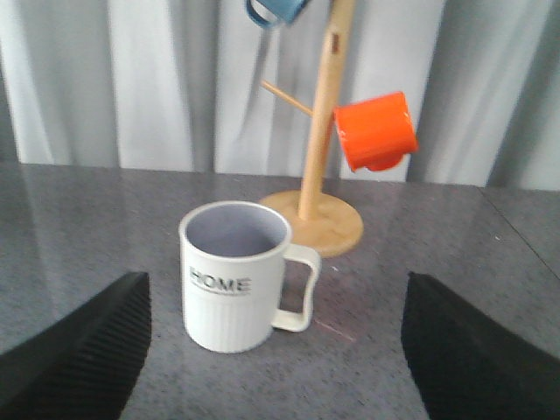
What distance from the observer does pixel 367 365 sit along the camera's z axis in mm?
346

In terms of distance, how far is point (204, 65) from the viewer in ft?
1.866

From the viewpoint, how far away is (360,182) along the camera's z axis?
621mm

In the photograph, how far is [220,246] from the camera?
370mm

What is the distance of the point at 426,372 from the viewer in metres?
0.099

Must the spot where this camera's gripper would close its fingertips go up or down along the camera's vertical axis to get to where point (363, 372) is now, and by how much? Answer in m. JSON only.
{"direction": "down", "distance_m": 0.103}

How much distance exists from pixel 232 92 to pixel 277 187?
0.459 ft

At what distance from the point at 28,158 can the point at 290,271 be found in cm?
41.9

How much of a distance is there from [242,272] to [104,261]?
7.83 inches

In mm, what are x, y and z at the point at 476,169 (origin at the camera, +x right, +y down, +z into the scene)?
(292, -45, 635)

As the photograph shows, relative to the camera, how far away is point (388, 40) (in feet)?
1.716

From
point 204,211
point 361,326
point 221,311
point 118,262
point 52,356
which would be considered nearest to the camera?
point 52,356

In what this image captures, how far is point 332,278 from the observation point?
0.433 m

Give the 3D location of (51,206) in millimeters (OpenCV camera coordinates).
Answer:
(-264, 8, 507)

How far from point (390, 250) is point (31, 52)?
0.488m

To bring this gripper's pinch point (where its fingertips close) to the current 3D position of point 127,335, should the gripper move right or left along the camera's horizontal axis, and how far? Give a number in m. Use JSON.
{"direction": "left", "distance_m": 0.035}

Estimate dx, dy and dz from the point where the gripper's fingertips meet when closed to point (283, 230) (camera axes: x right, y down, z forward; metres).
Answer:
(0.002, -0.008, 0.221)

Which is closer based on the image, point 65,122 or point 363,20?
point 363,20

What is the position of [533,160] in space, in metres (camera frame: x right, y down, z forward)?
(0.376, -0.058, 0.638)

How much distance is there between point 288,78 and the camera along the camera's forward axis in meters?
0.557

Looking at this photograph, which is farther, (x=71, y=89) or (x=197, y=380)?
(x=71, y=89)

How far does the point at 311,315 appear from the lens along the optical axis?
387 mm

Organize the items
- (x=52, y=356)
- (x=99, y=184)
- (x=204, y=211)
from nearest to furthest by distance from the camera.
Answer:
(x=52, y=356) → (x=204, y=211) → (x=99, y=184)

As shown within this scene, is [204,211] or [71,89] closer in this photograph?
[204,211]

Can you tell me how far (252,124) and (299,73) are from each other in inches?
3.56

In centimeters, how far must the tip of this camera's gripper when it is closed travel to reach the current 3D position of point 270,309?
22.9

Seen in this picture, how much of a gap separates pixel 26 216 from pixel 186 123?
0.221 meters
